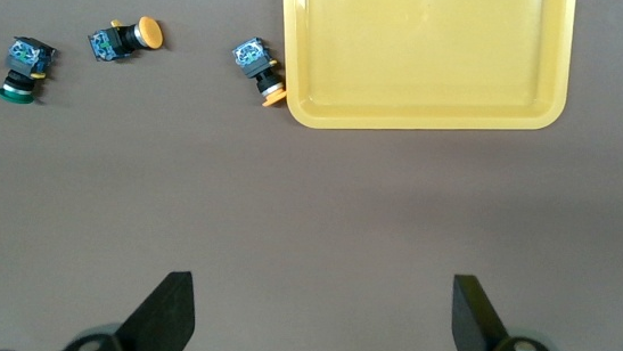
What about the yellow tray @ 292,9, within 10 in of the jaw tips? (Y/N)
N
